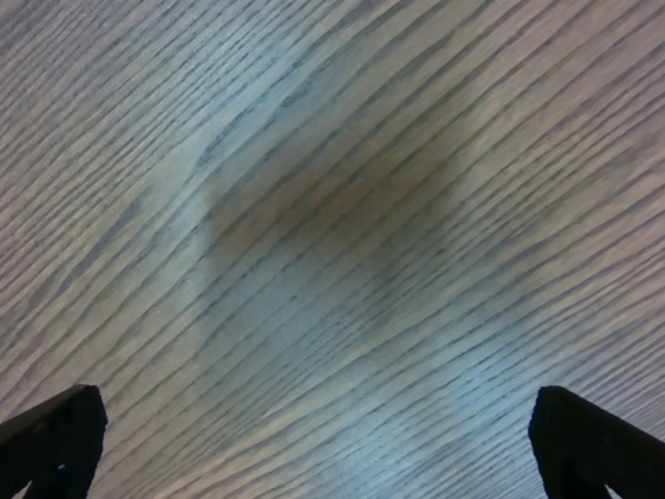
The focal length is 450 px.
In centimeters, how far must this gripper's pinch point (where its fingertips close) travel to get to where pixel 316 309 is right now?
11.7

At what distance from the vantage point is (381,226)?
8.01 inches

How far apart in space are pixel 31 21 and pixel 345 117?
0.443 ft

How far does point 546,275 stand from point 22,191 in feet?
0.79

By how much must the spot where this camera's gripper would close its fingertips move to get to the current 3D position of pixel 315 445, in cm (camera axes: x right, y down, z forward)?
(-0.4, 6.6, 13.6)

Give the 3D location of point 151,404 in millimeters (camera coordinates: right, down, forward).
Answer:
(-91, 78, 221)

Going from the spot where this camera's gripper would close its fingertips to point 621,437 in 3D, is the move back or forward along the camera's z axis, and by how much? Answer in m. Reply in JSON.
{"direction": "back", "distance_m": 0.024}

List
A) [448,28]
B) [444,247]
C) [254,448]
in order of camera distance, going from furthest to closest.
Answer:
[254,448] > [444,247] > [448,28]

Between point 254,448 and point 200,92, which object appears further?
point 254,448

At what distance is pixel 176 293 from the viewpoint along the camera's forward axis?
0.21 m

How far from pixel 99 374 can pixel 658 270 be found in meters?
0.27

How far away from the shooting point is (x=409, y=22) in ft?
0.60

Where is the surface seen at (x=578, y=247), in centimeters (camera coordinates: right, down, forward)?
(11.2, -0.1, 21.0)

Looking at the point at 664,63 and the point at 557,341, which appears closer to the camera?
the point at 664,63

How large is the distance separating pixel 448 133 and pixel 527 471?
7.07 inches

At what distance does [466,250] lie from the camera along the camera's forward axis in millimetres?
208

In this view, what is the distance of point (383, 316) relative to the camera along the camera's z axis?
21.4 cm

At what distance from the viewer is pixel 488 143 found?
0.20 m

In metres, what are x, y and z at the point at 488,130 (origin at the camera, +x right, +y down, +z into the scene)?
(0.066, -0.051, 0.195)

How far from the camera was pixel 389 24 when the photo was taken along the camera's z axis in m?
0.18

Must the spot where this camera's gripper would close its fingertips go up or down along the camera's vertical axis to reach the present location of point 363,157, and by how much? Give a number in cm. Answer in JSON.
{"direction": "up", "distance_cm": 7.4}

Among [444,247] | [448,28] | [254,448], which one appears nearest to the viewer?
[448,28]

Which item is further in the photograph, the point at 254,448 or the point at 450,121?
the point at 254,448

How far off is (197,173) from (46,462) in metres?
0.14

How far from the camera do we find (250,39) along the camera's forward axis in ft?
0.60

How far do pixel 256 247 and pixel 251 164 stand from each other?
3.7 cm

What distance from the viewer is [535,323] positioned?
21.8cm
